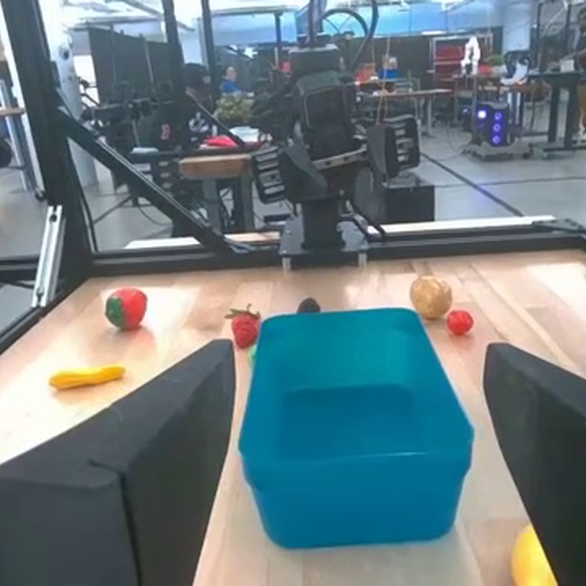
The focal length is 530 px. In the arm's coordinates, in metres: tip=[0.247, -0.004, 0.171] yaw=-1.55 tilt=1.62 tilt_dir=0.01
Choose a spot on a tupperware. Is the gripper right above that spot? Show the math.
Tupperware: at (352, 414)
Spot straight below the gripper: below the picture
Offset right in the picture ≈ 0.014 m
Offset up in the picture ≈ 0.271 m
Picture right, in the arm's axes = (cos(yaw), sin(yaw)) = (cos(-1.55), sin(-1.55)) = (0.021, -1.000)
Picture up, in the arm's axes = (-sin(yaw), cos(yaw)) = (1.000, 0.021)
Move = offset right × picture right + offset up × picture up = 0.014 × (0.021, -1.000) + 0.271 × (1.000, 0.021) = (0.271, -0.008) m
New position = tip + move = (0.247, -0.004) + (0.271, -0.008) = (0.518, -0.012) m
Length of the move = √(0.271² + (-0.008)²) = 0.271 m
Lined up (within 0.02 m)? 0.271 ≥ 0.02, so no
